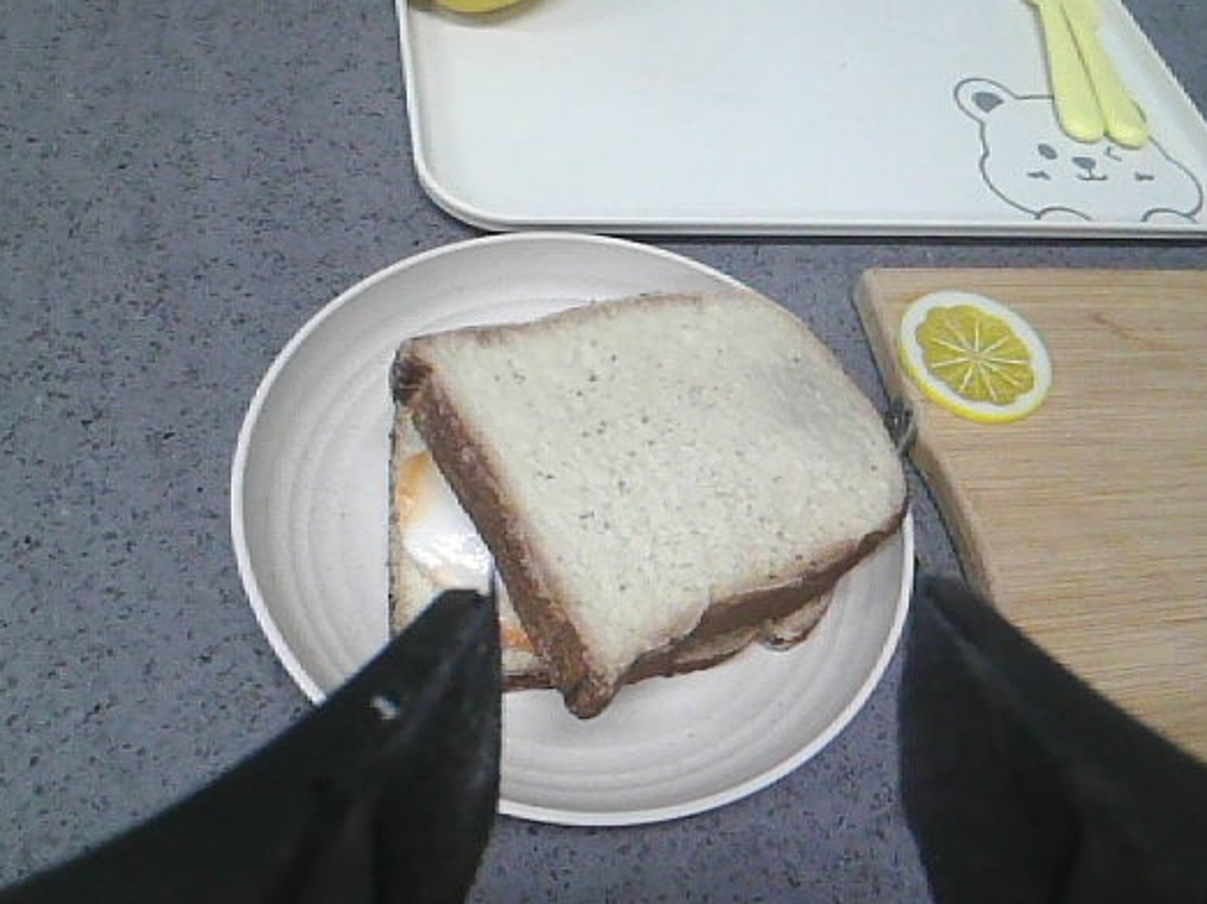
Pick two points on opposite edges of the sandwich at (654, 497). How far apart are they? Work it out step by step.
Physical size ≈ 15.4 cm
Edges: (390, 548), (894, 452)
Apparent size = sqrt((894 - 390)^2 + (548 - 452)^2) = 513 px
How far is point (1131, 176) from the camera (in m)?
0.532
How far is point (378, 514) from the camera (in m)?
0.336
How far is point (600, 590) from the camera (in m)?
0.282
